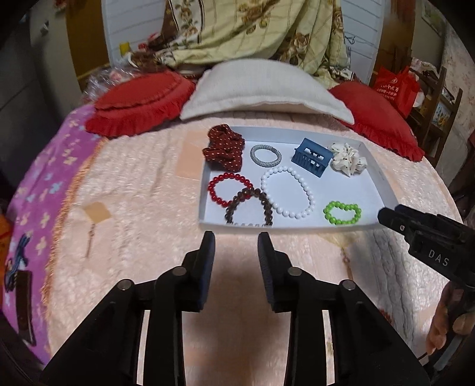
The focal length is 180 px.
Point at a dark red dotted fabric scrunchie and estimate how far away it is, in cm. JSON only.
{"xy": [224, 148], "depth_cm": 27.9}
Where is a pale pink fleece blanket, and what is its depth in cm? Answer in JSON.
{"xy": [134, 193], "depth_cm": 27.2}
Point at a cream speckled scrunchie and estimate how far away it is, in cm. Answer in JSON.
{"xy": [349, 159], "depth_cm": 29.2}
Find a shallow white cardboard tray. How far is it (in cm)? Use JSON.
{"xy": [383, 181], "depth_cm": 27.1}
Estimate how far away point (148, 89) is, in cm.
37.6
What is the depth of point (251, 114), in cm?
42.7
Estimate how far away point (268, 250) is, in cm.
9.6
